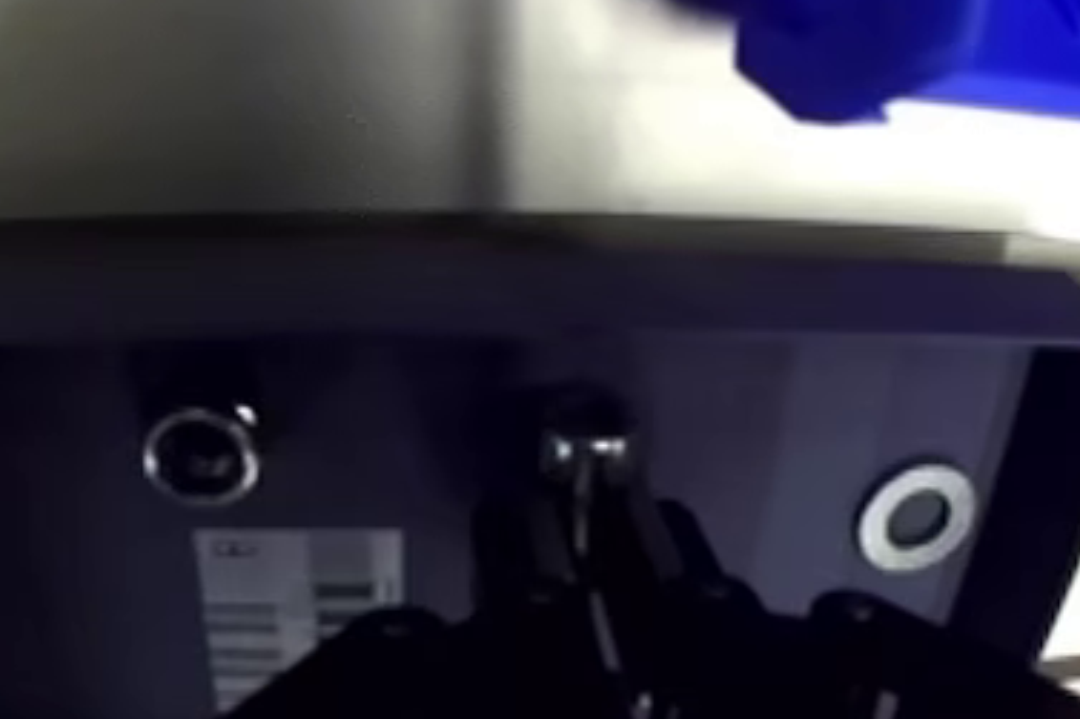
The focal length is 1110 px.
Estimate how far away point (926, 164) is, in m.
0.16
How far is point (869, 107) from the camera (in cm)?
10.3
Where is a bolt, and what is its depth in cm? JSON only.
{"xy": [585, 442], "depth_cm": 16.4}
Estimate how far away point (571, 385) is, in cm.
17.3
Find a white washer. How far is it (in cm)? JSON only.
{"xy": [918, 519], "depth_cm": 18.4}
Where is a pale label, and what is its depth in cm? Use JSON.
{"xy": [305, 591], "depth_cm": 19.4}
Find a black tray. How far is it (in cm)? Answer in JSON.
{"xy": [436, 319], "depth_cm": 14.0}
